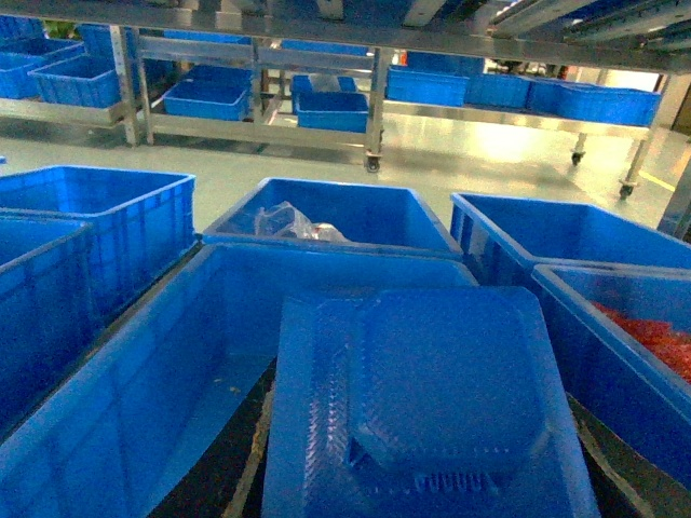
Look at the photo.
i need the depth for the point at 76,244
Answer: approx. 54.3 centimetres
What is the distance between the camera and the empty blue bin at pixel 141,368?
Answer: approx. 33.8 centimetres
